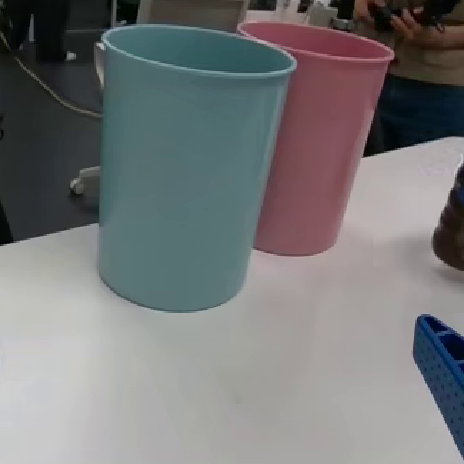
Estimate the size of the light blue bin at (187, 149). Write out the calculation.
Actual size: about 24.9 cm
Opposite edges: (193, 311), (199, 29)
Size in the image = sqrt((199 - 193)^2 + (311 - 29)^2) = 282 px
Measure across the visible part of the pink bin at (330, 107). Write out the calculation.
Actual size: about 23.4 cm
Opposite edges: (315, 29), (327, 249)
Size in the image = sqrt((327 - 315)^2 + (249 - 29)^2) = 220 px
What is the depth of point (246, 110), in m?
0.391
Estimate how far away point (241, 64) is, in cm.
50.0
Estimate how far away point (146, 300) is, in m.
0.461
